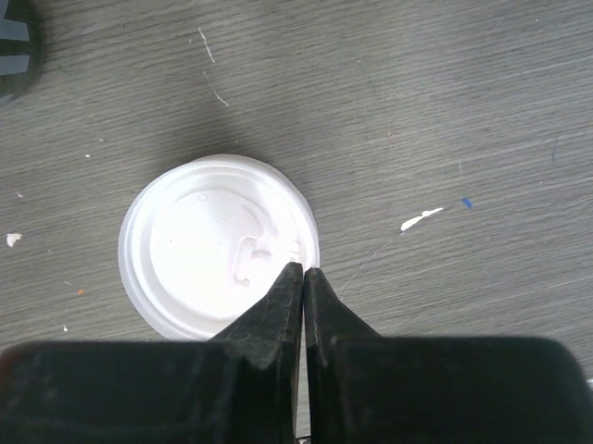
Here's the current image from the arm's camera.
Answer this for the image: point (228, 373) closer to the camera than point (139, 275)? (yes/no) yes
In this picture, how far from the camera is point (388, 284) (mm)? About 249 mm.
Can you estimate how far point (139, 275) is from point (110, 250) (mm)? I'd say 56 mm.
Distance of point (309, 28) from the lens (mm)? Roughly 197 mm from the viewpoint.
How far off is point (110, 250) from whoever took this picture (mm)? 234 mm or so.
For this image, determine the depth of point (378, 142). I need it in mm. It's 218 mm away.
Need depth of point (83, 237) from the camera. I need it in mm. About 231 mm.
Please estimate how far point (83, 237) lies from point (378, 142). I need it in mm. approx 174 mm
